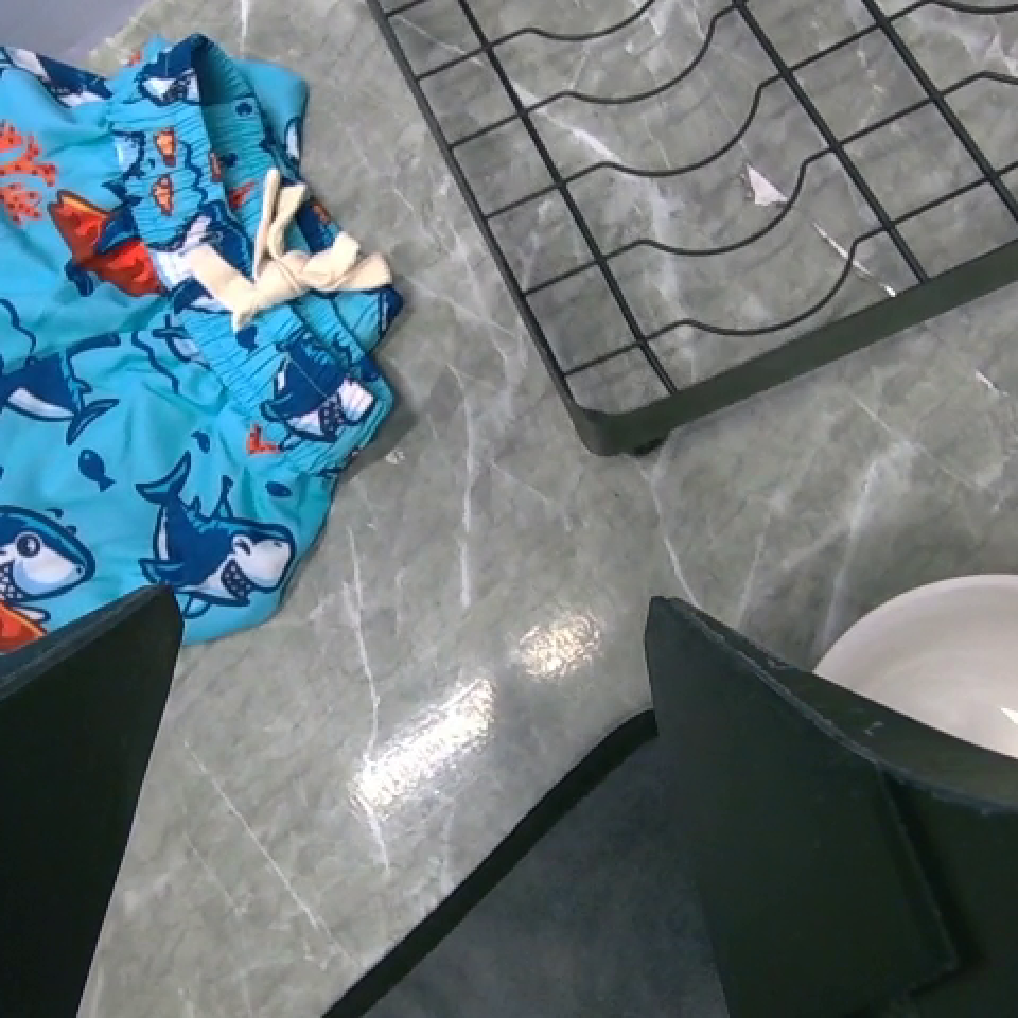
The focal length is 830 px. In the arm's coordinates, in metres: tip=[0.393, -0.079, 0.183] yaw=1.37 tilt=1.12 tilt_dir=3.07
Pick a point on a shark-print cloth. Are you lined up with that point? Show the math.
Shark-print cloth: at (13, 387)
Where the gripper would land if lowered straight down: (541, 661)
Offset right in the picture ≈ -0.201 m
Offset up in the picture ≈ 0.105 m
Picture right, in the arm's axes = (cos(yaw), sin(yaw)) = (cos(1.37), sin(1.37)) = (0.199, 0.980)
Picture up, in the arm's axes = (-sin(yaw), cos(yaw)) = (-0.980, 0.199)
Move = offset right × picture right + offset up × picture up = -0.201 × (0.199, 0.980) + 0.105 × (-0.980, 0.199) = (-0.143, -0.176) m
New position = tip + move = (0.393, -0.079) + (-0.143, -0.176) = (0.250, -0.255) m
Distance to move = √((-0.143)² + (-0.176)²) = 0.227 m
Lined up (within 0.02 m)? 0.227 ≥ 0.02, so no
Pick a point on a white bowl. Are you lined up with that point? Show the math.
White bowl: at (1008, 662)
Where the gripper would land if lowered straight down: (541, 661)
Offset right in the picture ≈ 0.146 m
Offset up in the picture ≈ -0.002 m
Picture right, in the arm's axes = (cos(yaw), sin(yaw)) = (cos(1.37), sin(1.37)) = (0.199, 0.980)
Picture up, in the arm's axes = (-sin(yaw), cos(yaw)) = (-0.980, 0.199)
Move = offset right × picture right + offset up × picture up = 0.146 × (0.199, 0.980) + (-0.002) × (-0.980, 0.199) = (0.031, 0.143) m
New position = tip + move = (0.393, -0.079) + (0.031, 0.143) = (0.424, 0.064) m
Distance to move = √(0.031² + 0.143²) = 0.146 m
Lined up (within 0.02 m)? 0.146 ≥ 0.02, so no
